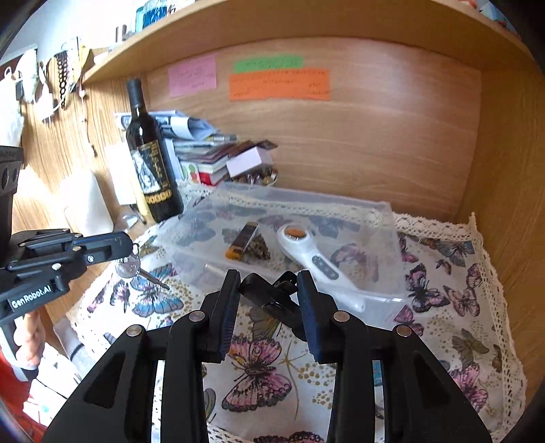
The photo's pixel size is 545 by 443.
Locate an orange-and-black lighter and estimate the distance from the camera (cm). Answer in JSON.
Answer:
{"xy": [241, 240], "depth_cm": 30.4}

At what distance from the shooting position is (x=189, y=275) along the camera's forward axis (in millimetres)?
233

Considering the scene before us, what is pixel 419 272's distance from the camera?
0.773ft

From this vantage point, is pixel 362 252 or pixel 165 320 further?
pixel 362 252

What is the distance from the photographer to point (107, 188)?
0.39 metres

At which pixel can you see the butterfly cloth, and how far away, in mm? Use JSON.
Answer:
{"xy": [259, 367], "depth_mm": 166}

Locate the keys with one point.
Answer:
[130, 267]

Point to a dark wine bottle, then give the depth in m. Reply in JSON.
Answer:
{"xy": [153, 160], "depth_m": 0.319}

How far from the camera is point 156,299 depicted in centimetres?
23.3

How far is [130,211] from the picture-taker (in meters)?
0.44

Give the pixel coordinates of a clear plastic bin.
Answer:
(374,218)

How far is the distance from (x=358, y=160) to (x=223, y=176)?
272mm

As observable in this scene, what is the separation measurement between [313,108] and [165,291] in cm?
39.0

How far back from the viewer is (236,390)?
0.15m

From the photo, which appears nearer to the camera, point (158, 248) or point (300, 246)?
point (300, 246)

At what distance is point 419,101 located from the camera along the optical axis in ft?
0.82

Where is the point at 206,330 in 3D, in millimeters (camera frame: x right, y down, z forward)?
(-23, 40, 71)

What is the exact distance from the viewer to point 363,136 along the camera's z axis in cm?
33.7

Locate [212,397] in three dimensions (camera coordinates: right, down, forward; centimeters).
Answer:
(-5.0, 15.6, 13.9)

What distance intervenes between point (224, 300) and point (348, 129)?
373mm

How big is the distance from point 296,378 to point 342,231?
0.23 meters

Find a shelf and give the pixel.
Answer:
(273, 24)

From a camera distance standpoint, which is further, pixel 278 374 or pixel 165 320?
pixel 165 320
